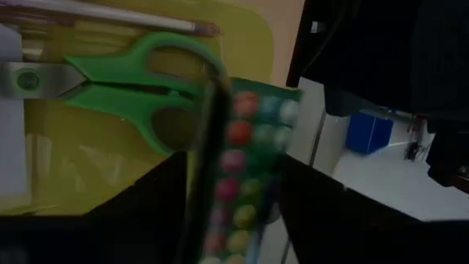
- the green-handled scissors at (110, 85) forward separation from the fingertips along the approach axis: 3.9 centimeters
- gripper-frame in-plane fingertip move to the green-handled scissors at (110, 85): left by 6.1 centimeters, up by 2.4 centimeters
